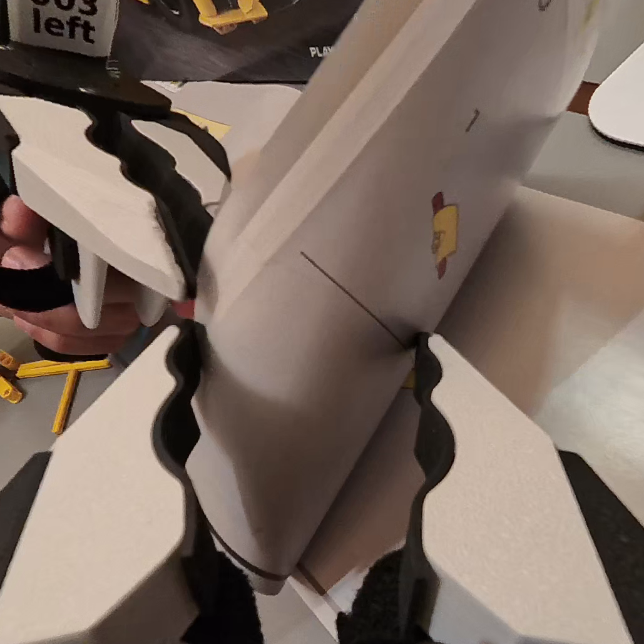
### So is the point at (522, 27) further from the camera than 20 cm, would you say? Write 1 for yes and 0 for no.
0

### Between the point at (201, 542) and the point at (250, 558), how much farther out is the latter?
Around 6.4 cm.

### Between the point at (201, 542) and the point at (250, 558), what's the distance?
Around 7.3 cm.

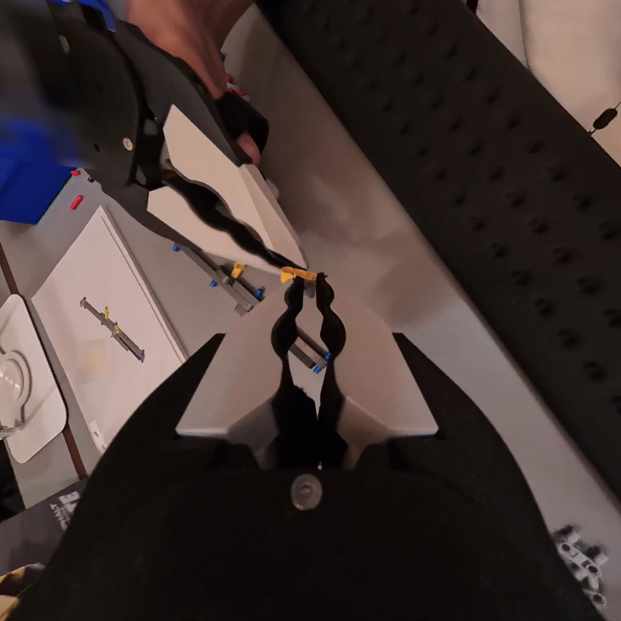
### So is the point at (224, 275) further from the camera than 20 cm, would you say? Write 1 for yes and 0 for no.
1

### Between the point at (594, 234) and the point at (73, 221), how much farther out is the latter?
Around 19.9 cm.

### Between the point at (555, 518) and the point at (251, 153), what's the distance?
Around 30.5 cm.

